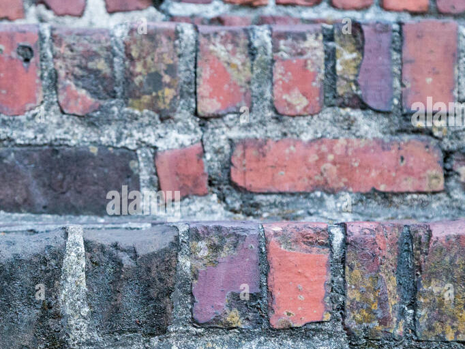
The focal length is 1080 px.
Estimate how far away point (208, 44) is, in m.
0.951
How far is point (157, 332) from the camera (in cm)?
89.4
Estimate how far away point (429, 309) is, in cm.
90.0
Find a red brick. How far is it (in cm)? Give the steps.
Position in the image: (337, 164)
Opposite edges: (232, 164), (441, 166)
Size in the image = √((441 − 232)² + (166 − 164)²) = 209 px
Actual size ≈ 18.7 cm
Depth = focal length × actual size ÷ size in the image = 1080 × 18.7 ÷ 209 = 96.6 cm
